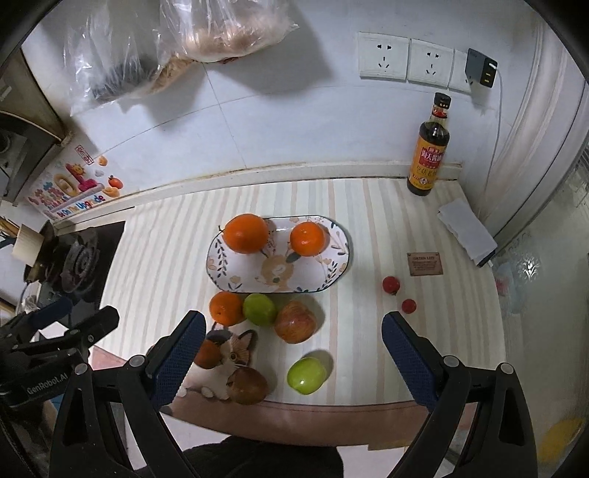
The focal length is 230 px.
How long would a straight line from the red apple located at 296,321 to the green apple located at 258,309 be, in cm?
Roughly 6.6 cm in a straight line.
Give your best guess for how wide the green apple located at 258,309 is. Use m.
Probably around 0.054 m.
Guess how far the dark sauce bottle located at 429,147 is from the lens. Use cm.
Roughly 33.9 cm from the viewpoint.
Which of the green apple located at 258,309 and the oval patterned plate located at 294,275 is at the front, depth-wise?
The nearer one is the green apple.
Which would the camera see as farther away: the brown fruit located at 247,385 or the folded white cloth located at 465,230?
The folded white cloth, I'd say.
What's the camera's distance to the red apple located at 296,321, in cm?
31.9 cm or so.
